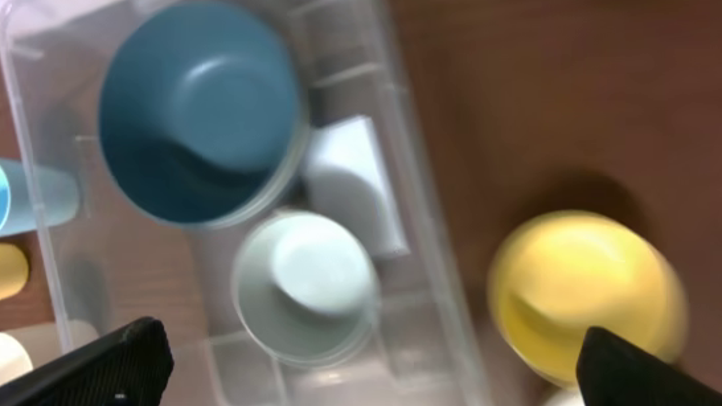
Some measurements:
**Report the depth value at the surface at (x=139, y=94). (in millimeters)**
348 mm.

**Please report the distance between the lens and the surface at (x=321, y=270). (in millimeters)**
391 mm.

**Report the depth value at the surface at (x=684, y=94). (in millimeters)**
324 mm.

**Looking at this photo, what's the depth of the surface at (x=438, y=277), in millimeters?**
372 mm.

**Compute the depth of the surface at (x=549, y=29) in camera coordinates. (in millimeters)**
348 mm.

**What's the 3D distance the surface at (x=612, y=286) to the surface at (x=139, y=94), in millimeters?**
410 mm.

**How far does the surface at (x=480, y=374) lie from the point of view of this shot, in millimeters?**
364 mm.

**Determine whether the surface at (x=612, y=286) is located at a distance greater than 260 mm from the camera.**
Yes.

